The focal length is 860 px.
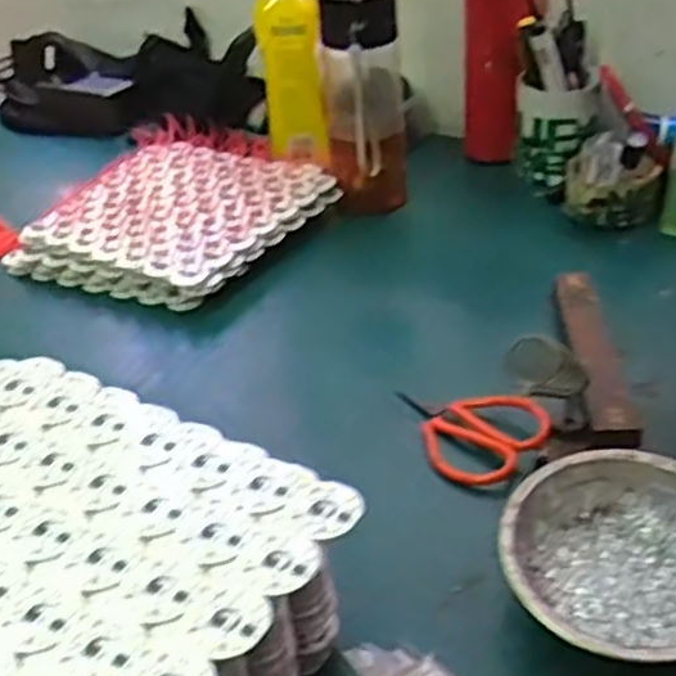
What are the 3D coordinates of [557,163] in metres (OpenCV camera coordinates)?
(0.211, -0.167, 0.824)

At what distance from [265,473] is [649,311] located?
0.38 metres

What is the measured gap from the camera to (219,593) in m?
0.31

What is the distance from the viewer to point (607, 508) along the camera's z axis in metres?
0.47

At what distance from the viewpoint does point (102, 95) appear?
1.07m

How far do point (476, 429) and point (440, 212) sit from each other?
31.9 cm

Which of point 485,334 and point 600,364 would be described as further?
point 485,334

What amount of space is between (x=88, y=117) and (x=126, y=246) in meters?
0.40

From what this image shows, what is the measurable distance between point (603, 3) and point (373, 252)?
31.2 cm

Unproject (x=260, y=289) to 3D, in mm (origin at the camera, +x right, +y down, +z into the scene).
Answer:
(-70, -43, 779)

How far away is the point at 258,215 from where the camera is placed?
0.79 meters

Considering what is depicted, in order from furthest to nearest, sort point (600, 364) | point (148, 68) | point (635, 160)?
point (148, 68), point (635, 160), point (600, 364)

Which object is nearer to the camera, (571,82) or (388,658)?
(388,658)

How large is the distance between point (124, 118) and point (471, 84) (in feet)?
1.41

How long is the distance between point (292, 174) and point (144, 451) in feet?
1.68

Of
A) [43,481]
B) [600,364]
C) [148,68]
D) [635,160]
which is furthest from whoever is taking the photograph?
[148,68]

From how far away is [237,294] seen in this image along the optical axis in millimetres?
770

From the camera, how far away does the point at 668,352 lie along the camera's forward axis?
58.5 cm

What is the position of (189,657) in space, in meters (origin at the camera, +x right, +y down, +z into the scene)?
(-0.051, 0.109, 0.289)

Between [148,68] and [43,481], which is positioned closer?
[43,481]

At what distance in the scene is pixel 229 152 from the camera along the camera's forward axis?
0.90 m

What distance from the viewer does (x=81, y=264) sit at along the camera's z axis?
765 mm

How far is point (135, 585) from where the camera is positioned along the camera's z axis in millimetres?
318
